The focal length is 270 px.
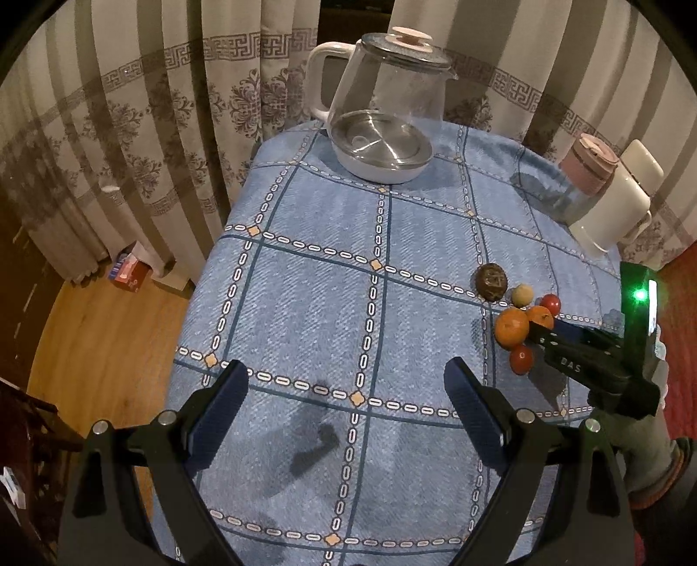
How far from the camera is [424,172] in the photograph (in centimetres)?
37.4

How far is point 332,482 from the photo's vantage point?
0.562 feet

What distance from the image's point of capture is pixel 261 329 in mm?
219

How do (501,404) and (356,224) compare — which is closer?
(501,404)

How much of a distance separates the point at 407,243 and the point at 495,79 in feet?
1.337

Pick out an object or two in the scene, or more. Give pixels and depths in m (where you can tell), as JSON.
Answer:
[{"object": "glass kettle", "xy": [384, 109]}, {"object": "white thermos", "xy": [610, 209]}, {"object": "small red fruit", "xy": [521, 359], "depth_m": 0.225}, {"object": "pink-lidded jar", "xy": [580, 179]}]

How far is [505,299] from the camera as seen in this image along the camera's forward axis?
279mm

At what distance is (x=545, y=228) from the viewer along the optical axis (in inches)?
13.91

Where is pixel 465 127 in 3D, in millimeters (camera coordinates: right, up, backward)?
(217, 288, -387)

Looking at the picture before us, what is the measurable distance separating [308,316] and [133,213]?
857 millimetres

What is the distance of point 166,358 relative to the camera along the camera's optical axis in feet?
2.776

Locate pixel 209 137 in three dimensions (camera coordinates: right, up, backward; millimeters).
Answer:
(-302, 330, -472)

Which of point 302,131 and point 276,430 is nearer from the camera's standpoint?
point 276,430

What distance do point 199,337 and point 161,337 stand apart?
3.050 ft

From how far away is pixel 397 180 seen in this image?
1.124 ft

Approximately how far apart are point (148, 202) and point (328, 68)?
1.908 feet

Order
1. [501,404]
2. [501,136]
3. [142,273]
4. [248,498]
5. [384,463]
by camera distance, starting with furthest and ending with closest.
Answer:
[142,273] > [501,136] > [384,463] > [248,498] > [501,404]

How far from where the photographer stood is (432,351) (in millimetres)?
238
